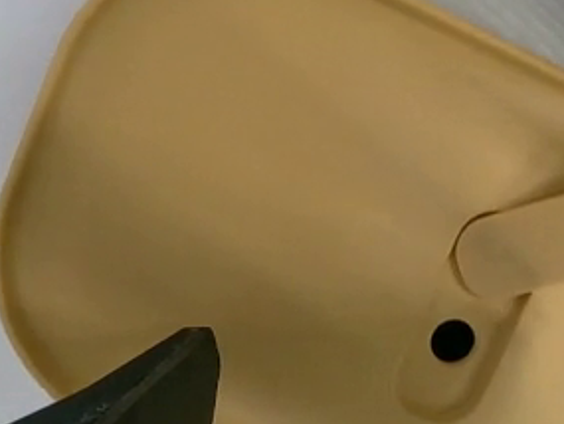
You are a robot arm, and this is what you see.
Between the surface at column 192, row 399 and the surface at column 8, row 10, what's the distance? About 109 mm
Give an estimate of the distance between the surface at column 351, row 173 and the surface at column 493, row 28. About 71 mm
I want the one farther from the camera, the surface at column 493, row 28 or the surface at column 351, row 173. The surface at column 493, row 28
